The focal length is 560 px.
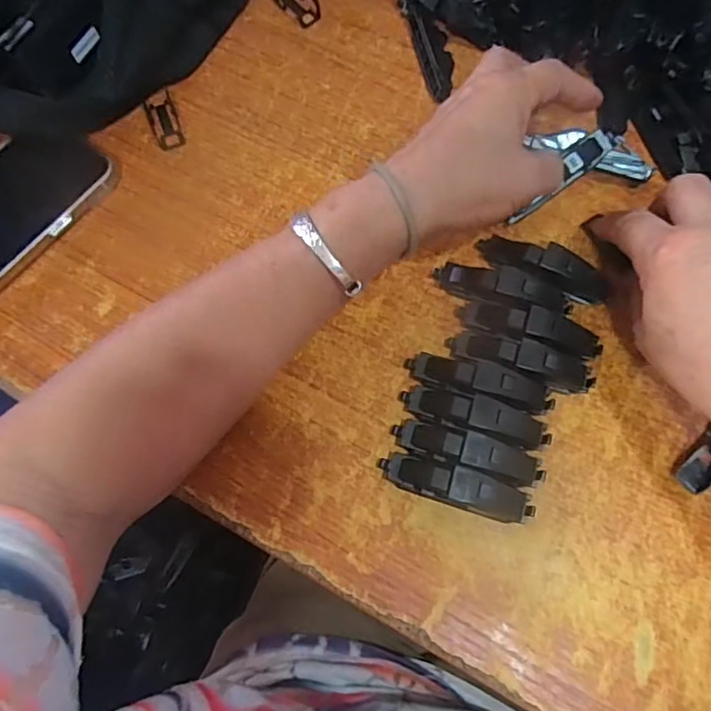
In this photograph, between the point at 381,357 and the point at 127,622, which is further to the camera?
the point at 127,622

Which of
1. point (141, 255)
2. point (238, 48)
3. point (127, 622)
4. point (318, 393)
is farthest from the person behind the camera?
point (127, 622)

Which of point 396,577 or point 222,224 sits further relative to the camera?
point 222,224

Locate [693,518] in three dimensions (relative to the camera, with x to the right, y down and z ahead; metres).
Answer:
(0.180, 0.087, 0.301)

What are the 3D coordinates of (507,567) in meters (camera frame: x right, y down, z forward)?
(0.080, 0.111, 0.296)

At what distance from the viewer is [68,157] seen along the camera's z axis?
1.337 feet

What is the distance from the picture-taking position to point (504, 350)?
314mm

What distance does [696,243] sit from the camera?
0.261m

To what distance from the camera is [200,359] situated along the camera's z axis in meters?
0.260

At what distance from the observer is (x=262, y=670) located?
0.403 m

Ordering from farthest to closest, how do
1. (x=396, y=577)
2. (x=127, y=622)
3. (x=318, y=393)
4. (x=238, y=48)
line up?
(x=127, y=622), (x=238, y=48), (x=318, y=393), (x=396, y=577)

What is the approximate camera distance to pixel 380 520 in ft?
1.004

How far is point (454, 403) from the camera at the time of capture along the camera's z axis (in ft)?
1.002

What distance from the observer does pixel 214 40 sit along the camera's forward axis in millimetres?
412

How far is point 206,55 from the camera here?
411 millimetres

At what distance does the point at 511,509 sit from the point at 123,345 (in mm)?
208

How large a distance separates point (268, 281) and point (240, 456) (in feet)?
0.353

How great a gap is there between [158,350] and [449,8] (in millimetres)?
324

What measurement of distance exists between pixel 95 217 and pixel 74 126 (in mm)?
87

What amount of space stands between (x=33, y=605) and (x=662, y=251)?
303 mm

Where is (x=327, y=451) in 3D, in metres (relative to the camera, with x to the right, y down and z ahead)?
(-0.016, 0.054, 0.318)

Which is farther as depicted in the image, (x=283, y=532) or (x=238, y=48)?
(x=238, y=48)

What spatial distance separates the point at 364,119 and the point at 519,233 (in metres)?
0.134
